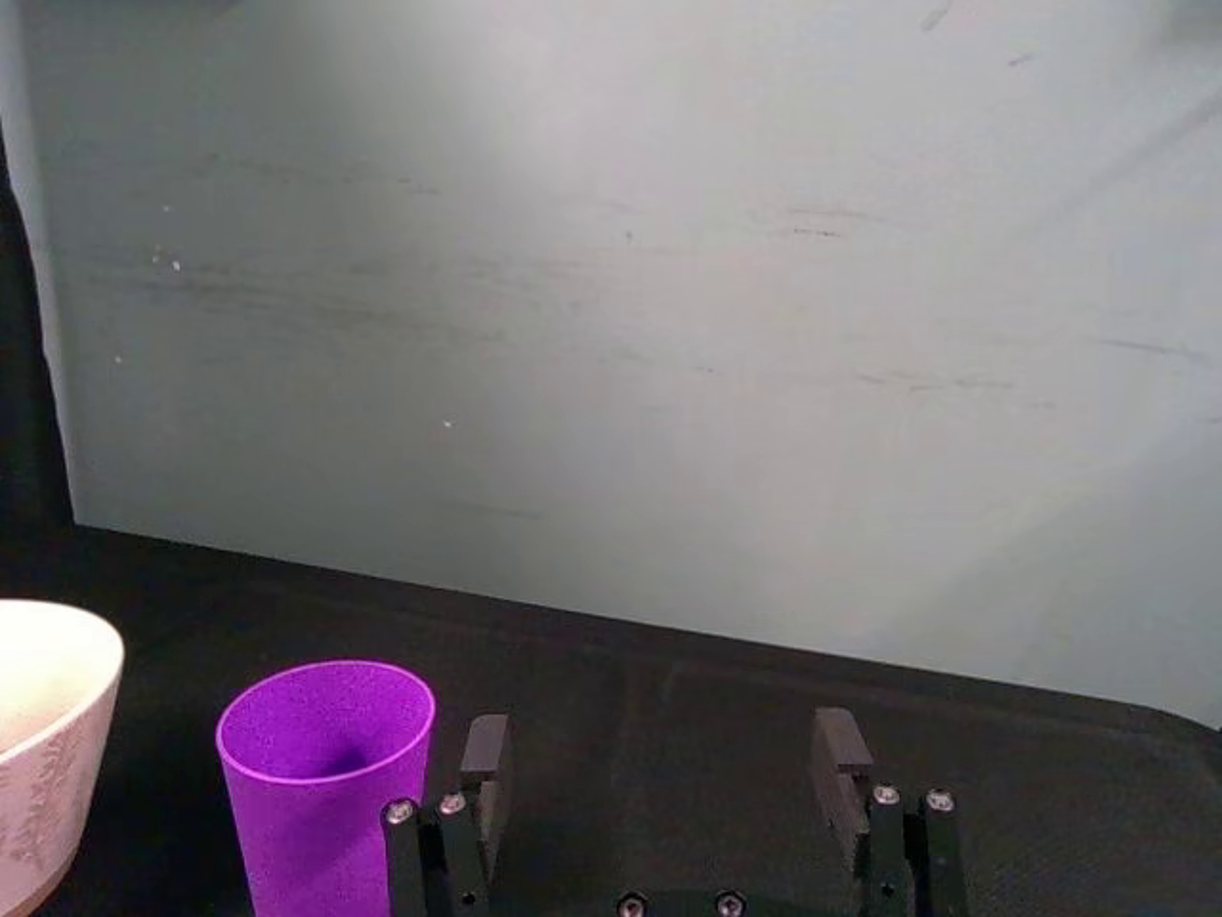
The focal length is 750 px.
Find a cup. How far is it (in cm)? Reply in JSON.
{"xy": [319, 744], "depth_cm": 26.0}
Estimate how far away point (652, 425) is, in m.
0.75
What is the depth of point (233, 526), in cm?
87.5
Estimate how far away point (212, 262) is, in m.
0.80
